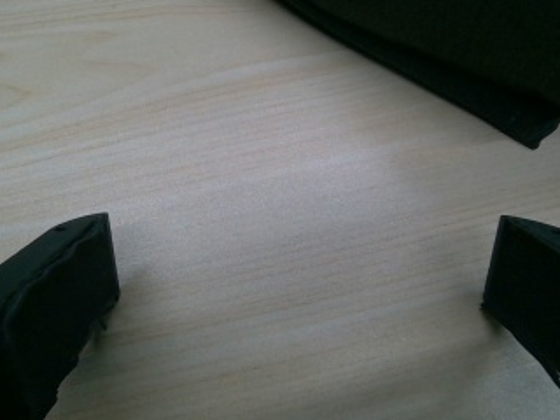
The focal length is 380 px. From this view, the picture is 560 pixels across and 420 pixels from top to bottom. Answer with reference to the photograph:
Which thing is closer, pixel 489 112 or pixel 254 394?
pixel 254 394

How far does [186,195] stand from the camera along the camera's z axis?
0.483ft

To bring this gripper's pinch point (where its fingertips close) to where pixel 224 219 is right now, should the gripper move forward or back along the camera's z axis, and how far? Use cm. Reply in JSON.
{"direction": "forward", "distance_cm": 3.1}

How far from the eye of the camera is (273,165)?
0.510 ft

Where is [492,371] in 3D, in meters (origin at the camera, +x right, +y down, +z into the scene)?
(0.068, 0.052, 0.124)

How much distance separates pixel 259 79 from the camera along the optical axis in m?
0.176

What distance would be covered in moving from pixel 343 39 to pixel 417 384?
0.500 feet

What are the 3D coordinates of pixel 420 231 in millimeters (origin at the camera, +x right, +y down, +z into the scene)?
(53, 8, 146)

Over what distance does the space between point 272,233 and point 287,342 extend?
0.128ft

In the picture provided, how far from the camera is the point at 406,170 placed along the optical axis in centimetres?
15.8

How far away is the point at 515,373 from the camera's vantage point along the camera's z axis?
0.124 m

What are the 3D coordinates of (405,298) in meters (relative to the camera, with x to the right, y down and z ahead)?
(0.043, 0.031, 0.134)

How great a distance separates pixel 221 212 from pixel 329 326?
0.057 meters

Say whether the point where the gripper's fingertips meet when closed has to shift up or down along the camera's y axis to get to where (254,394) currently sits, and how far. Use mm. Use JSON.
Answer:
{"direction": "down", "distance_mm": 51}

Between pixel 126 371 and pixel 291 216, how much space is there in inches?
3.05

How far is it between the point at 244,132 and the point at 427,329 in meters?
0.104

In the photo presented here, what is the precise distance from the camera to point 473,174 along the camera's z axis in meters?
0.159

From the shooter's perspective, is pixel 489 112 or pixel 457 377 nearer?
pixel 457 377

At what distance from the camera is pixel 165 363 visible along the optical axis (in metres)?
0.120

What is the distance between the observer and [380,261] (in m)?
0.139

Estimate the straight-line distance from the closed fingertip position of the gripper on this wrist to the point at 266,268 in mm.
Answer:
29

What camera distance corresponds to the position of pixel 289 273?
13.6cm

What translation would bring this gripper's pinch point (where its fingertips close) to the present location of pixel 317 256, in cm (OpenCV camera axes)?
(0.8, 1.0, 2.6)

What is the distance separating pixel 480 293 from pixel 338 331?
0.053m
